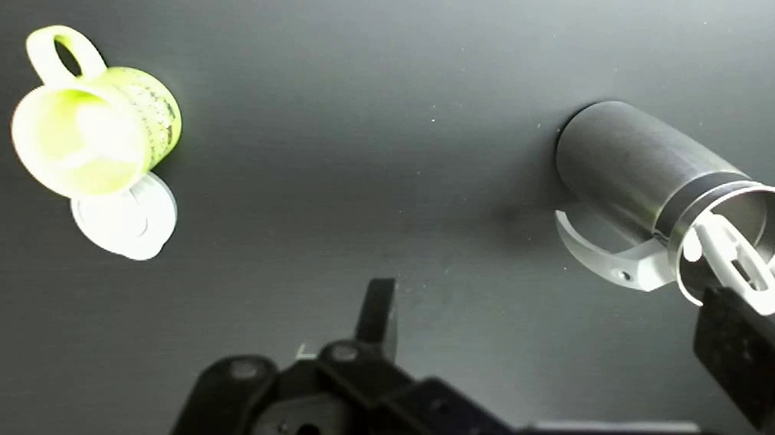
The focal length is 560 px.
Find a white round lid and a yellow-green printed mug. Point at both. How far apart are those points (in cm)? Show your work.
White round lid: pixel (126, 222), depth ≈ 50.8 cm
Yellow-green printed mug: pixel (95, 122), depth ≈ 44.8 cm
Offset across the image ≈ 7.8 cm
Depth offset = 50.8 - 44.8 = 6.0 cm
Straight-line distance = sqrt(offset across the image^2 + depth offset^2) = sqrt(7.8^2 + 6.0^2) = 9.8 cm
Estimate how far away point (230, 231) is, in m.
0.542
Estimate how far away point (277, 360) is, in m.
0.608
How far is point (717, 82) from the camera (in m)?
0.536
